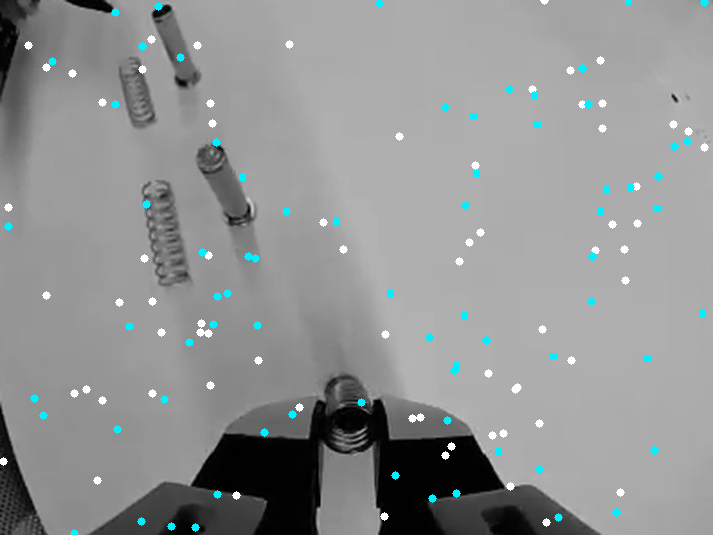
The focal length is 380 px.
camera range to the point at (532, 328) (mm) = 181
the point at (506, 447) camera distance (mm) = 165
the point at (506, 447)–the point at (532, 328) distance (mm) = 62
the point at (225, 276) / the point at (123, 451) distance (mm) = 105
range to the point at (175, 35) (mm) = 159
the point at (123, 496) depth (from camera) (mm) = 139
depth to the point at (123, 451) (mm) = 146
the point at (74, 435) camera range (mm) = 144
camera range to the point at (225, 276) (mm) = 173
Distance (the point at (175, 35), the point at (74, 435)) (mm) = 220
